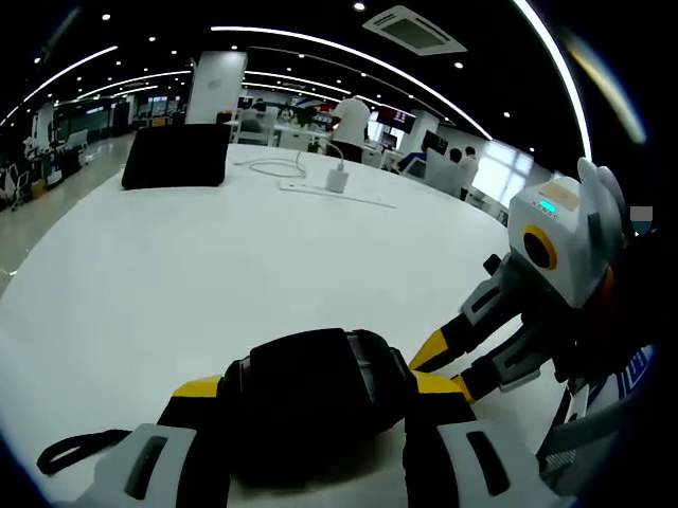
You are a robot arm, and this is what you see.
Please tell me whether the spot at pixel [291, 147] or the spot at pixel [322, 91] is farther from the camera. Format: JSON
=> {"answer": "spot at pixel [322, 91]"}
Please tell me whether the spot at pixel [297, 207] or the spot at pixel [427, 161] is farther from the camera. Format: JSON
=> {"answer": "spot at pixel [427, 161]"}
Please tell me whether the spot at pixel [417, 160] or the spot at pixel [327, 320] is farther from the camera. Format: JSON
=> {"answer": "spot at pixel [417, 160]"}
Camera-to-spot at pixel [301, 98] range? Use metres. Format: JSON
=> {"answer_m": 4.83}
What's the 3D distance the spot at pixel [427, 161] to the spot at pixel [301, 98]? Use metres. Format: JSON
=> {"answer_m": 5.42}
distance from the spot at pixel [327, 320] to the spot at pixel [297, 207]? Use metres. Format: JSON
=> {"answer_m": 0.24}
